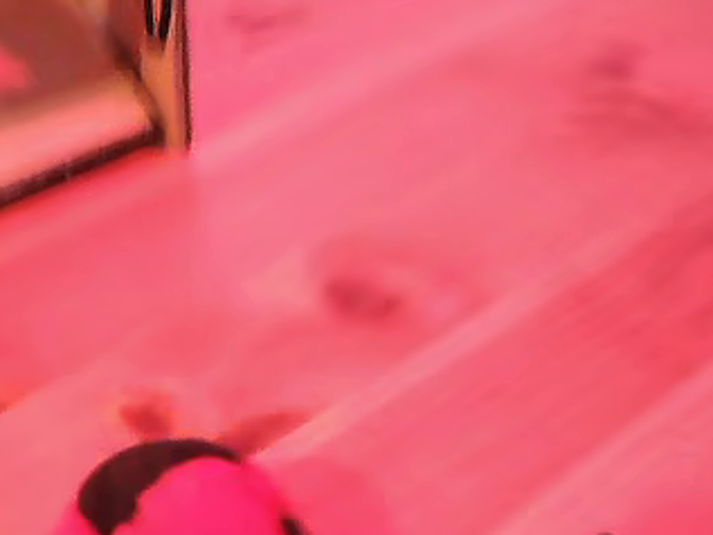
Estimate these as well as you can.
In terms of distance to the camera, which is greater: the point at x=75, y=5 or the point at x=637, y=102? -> The point at x=637, y=102.
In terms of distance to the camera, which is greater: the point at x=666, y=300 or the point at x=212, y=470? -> The point at x=666, y=300.
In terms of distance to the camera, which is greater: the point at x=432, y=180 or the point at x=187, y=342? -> The point at x=432, y=180.
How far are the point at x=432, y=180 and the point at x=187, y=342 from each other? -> 98 mm.
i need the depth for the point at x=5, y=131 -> 298 mm.
